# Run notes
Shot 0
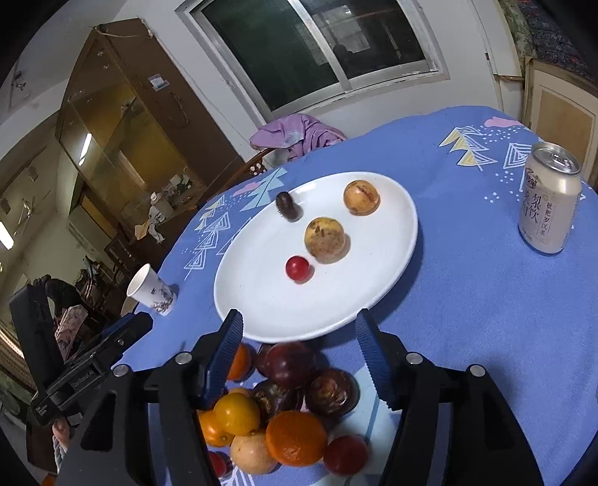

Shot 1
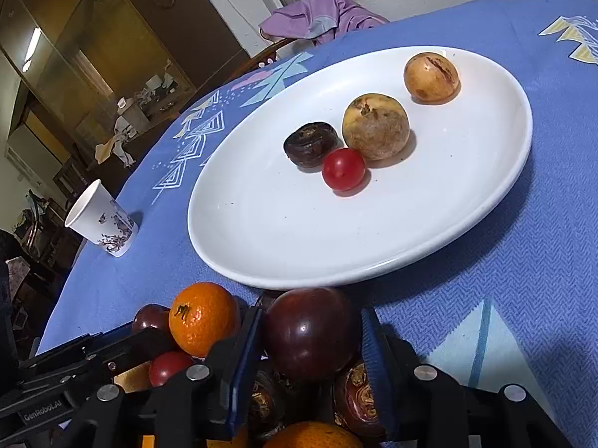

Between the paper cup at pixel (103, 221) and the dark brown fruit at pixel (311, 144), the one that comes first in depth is the dark brown fruit.
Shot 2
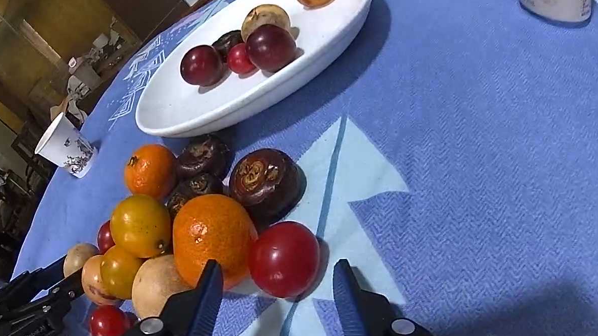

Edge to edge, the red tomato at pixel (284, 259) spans thirty-two millimetres.
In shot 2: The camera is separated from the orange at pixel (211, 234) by one hundred thirty-three millimetres.
